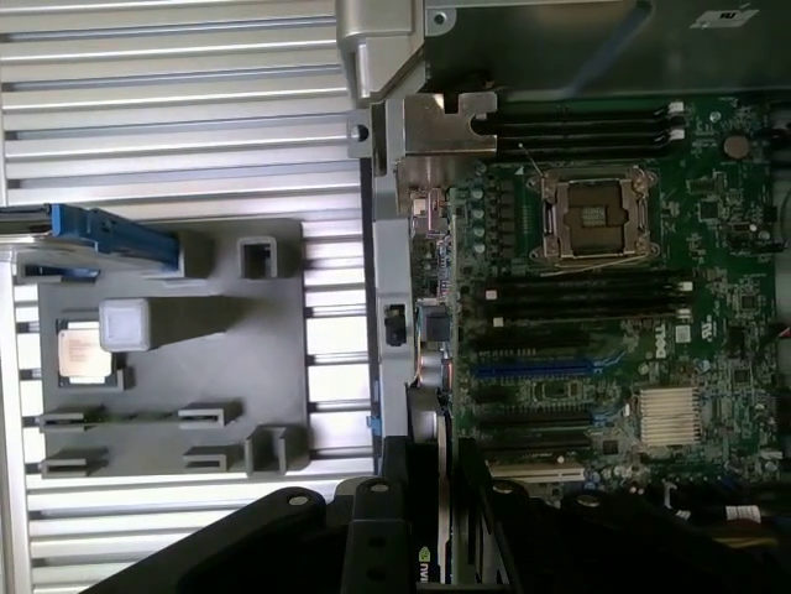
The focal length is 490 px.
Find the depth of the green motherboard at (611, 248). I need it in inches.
14.8 inches
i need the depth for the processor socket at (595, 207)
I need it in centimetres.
37.6 centimetres
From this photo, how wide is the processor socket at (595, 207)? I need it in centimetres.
7.9 centimetres
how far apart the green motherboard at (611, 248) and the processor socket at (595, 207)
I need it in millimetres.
34 millimetres
